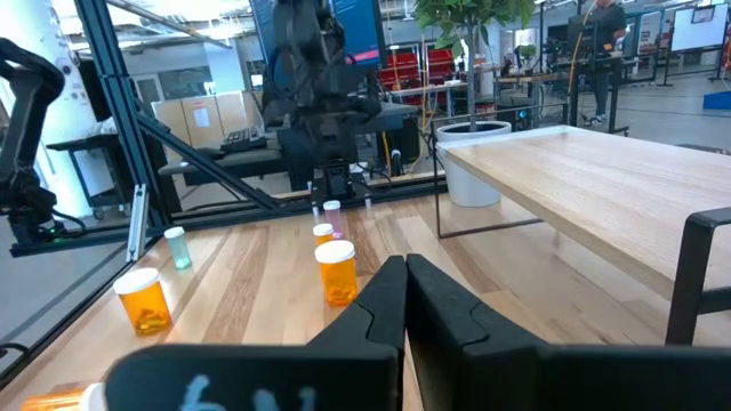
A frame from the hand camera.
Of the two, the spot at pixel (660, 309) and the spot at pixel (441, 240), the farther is the spot at pixel (441, 240).
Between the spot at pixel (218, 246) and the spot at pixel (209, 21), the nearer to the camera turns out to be the spot at pixel (218, 246).
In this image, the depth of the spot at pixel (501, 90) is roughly 459 centimetres.
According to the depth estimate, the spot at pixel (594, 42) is 384 centimetres from the camera.
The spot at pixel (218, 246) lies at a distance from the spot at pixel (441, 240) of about 39 centimetres.
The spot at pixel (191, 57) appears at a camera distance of 402 centimetres.
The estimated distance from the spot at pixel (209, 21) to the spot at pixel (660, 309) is 440 centimetres.
